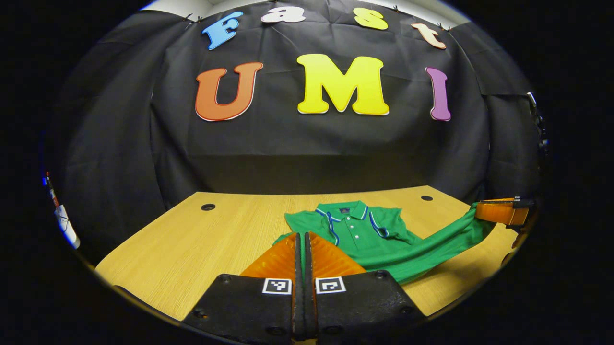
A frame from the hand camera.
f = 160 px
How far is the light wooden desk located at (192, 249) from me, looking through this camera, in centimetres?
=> 25.5
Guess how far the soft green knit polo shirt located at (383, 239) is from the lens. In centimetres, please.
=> 30.7
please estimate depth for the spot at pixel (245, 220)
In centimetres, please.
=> 42.5
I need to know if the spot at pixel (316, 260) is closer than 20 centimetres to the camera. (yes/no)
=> yes
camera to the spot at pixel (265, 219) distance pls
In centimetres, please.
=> 43.5
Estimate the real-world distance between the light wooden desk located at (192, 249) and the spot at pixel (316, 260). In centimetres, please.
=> 35.6
